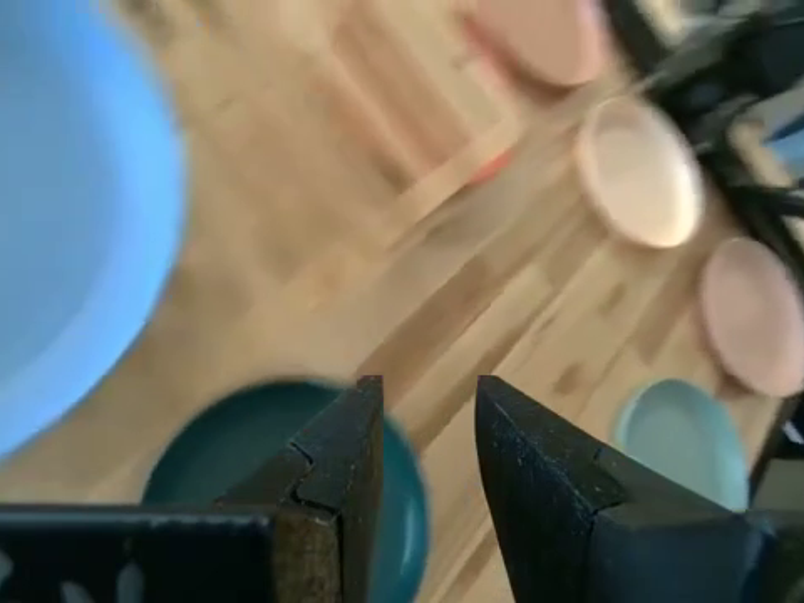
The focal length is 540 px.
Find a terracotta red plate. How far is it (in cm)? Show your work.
Pixel: (757, 320)
Edge pixels: (736, 238), (776, 396)
Size in the image = sqrt((776 - 736)**2 + (396 - 238)**2) = 163 px
Actual size ~ 20.8 cm
Depth = focal length * actual size / size in the image = 540 * 20.8 / 163 = 68.9 cm
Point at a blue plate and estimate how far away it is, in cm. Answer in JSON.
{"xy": [675, 432], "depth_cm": 57.5}
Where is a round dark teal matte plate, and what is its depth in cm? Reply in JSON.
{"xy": [240, 432], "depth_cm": 36.4}
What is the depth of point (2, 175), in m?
0.188
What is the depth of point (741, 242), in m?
0.708
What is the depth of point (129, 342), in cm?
17.5
